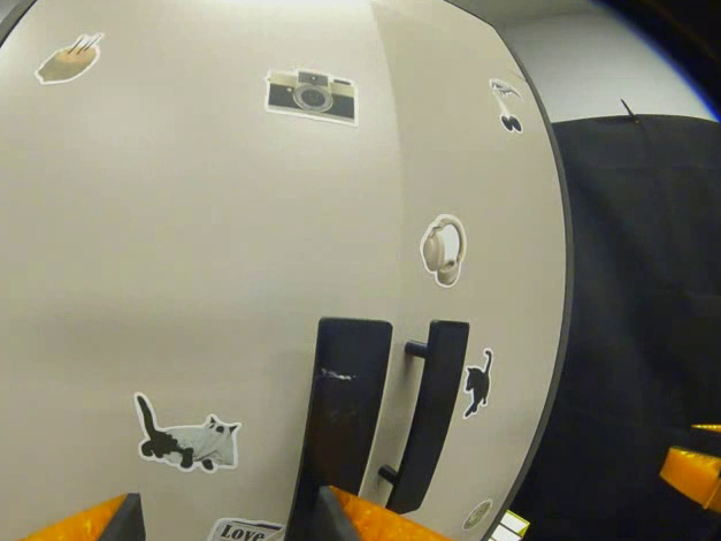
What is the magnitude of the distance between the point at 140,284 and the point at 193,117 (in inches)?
3.65

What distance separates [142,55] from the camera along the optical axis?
133mm

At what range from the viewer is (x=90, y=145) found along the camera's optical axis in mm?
123

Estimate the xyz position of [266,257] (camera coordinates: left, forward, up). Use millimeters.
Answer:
(42, 164, 7)

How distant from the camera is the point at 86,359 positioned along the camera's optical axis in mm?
120

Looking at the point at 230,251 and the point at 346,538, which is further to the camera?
the point at 230,251

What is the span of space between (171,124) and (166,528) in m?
0.244

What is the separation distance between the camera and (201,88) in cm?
14.9

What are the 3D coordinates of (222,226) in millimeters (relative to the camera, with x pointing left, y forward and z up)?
(59, 153, 23)

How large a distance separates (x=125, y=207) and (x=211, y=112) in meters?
0.066

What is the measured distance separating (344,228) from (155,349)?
112mm

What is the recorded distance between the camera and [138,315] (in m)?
0.133

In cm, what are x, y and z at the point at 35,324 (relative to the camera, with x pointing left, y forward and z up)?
(13.5, 10.8, -2.1)

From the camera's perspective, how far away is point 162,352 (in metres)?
0.138

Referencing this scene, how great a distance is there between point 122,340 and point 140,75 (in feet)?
0.483

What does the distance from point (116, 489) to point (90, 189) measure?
0.171 meters

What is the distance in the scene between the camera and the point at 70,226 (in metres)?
0.118

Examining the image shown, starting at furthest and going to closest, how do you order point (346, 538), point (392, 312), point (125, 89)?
point (392, 312) → point (125, 89) → point (346, 538)

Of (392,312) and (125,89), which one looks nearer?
(125,89)

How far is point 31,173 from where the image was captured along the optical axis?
0.108 meters

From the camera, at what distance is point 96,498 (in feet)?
0.379

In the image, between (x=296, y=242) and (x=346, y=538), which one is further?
(x=296, y=242)

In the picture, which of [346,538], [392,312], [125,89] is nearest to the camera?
[346,538]
